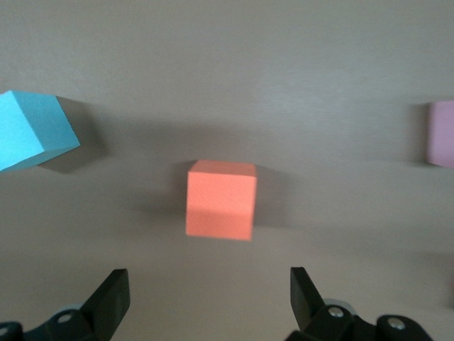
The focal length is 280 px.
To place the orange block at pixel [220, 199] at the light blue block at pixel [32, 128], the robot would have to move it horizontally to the left in the image.
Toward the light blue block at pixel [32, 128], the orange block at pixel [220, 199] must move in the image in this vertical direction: up.
